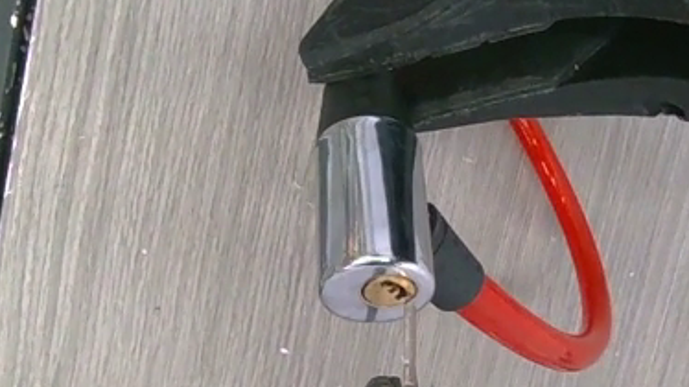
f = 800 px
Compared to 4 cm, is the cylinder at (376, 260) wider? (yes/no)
No.
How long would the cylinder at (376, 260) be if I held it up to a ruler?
4.5 cm.
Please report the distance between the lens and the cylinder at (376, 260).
16.0 cm.
